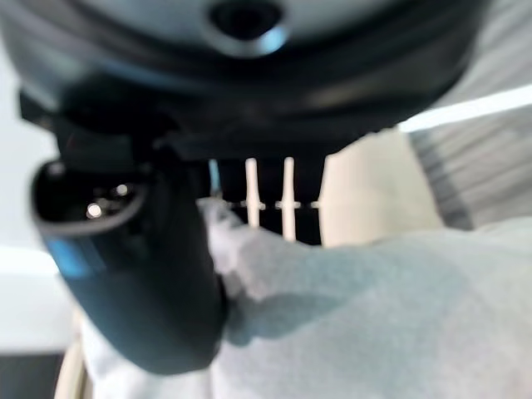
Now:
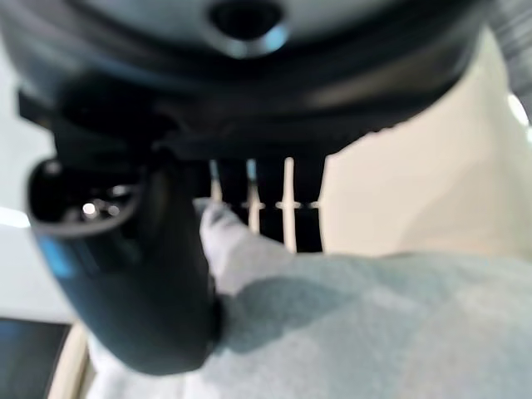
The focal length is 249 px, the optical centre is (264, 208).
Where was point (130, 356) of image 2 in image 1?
on the gripper
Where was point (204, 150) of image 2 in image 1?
on the gripper
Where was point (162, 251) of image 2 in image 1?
on the gripper
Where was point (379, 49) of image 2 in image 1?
on the gripper
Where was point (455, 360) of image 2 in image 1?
hidden
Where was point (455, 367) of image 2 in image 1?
hidden
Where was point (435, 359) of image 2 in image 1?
hidden
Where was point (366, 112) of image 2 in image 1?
on the gripper
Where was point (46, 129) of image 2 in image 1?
on the gripper
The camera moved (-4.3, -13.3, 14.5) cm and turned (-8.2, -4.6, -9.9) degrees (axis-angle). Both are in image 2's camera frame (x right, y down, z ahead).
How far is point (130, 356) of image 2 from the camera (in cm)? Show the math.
Same point in image 1: it moves with the camera, so can't triangulate
Estimated depth ≈ 8.1 cm
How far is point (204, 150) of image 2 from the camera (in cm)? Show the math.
Same point in image 1: it moves with the camera, so can't triangulate
Estimated depth ≈ 7.4 cm
